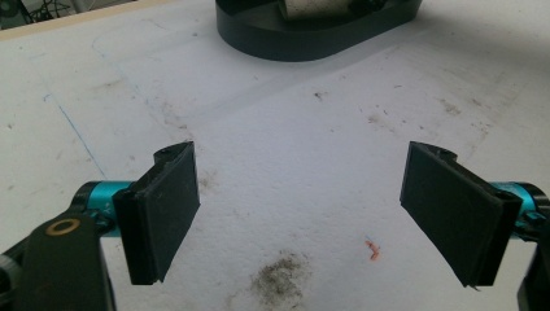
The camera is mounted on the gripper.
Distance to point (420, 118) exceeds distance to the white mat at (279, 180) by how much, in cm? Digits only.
5.2
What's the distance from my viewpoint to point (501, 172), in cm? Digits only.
20.0
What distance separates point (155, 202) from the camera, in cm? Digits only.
7.4
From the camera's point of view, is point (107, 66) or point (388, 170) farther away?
point (107, 66)
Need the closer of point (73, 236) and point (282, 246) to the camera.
point (73, 236)
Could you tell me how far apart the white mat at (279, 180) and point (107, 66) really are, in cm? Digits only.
19.5
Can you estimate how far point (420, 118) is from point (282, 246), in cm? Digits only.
16.4
